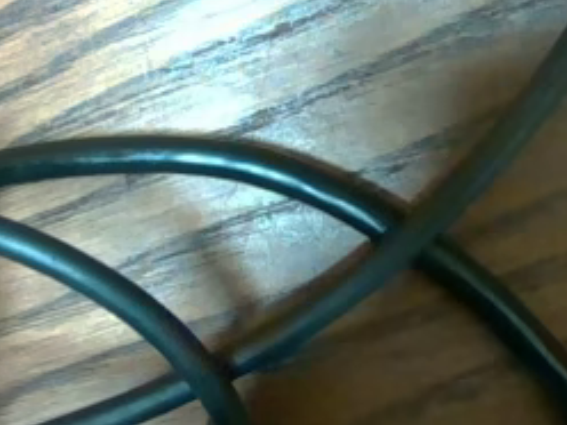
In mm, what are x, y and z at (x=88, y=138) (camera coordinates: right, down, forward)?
(-25, -10, 94)

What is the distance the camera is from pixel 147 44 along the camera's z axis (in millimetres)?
94

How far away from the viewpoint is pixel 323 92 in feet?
0.298

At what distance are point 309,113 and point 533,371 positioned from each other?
4.1 centimetres

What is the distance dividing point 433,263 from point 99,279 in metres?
0.039

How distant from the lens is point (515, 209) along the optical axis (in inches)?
3.49

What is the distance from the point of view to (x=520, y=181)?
88 mm

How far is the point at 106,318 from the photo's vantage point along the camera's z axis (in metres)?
0.101

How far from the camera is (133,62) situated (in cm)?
9.4

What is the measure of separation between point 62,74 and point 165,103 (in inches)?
0.57

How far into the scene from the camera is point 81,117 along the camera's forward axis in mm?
97

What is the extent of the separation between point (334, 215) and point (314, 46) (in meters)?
0.021

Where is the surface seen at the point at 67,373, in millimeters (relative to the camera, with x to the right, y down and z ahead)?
(-30, 22, 103)

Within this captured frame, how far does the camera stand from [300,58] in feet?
0.297

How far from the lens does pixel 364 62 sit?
0.293ft

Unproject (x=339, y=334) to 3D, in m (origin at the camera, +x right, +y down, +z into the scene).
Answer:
(0.007, 0.015, 0.095)
